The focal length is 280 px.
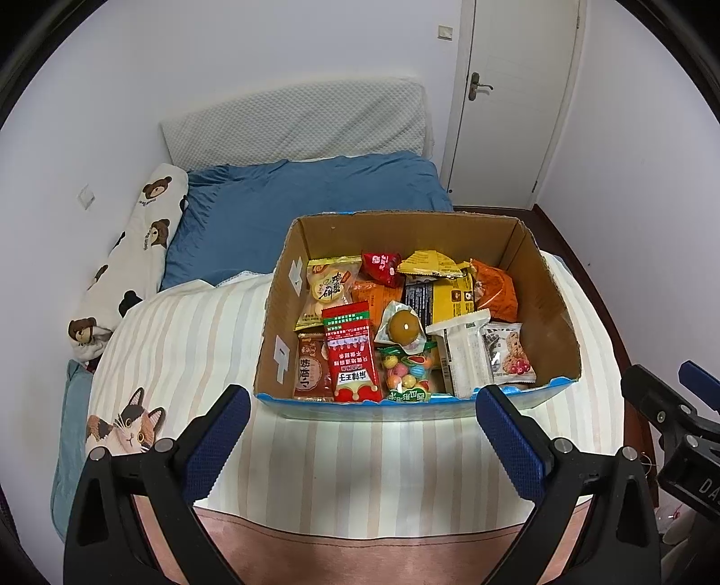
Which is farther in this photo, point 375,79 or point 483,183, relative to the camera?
point 483,183

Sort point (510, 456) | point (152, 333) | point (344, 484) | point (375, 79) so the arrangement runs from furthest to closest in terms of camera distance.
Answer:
point (375, 79), point (152, 333), point (344, 484), point (510, 456)

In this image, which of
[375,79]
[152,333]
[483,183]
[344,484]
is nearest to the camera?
[344,484]

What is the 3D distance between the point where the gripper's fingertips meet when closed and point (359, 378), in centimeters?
19.5

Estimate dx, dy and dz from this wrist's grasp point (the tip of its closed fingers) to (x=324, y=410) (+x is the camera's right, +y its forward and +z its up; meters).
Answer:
(-0.037, 0.127, -0.070)

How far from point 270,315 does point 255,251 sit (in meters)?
0.793

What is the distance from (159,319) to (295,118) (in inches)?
53.12

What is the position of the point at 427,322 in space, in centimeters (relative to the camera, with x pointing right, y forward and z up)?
(8.5, 35.1, -2.3)

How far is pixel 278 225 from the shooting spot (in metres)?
1.070

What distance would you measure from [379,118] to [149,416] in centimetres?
160.5

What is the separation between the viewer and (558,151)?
1.442m

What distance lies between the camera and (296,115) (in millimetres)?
1219

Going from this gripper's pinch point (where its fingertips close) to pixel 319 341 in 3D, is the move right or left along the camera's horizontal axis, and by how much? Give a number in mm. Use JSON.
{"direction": "left", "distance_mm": 56}

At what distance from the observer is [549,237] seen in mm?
1756

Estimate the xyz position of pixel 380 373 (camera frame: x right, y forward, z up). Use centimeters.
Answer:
(2.2, 33.6, -8.5)

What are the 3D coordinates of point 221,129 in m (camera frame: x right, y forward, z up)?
(-0.800, 1.186, 0.995)

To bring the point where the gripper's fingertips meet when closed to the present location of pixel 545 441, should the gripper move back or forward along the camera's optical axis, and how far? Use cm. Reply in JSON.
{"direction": "back", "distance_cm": 6.5}

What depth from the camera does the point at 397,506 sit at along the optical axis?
0.258 metres

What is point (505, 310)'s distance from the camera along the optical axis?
357 mm

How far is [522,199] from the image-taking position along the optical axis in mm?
1881

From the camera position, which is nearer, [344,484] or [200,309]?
[344,484]

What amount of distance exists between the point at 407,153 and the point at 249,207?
0.911 m

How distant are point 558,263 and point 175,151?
1911mm

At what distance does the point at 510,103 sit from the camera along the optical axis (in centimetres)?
121.8

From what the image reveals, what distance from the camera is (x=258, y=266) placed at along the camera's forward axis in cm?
94.6

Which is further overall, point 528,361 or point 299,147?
point 299,147

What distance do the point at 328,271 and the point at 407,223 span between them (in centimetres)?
13.5
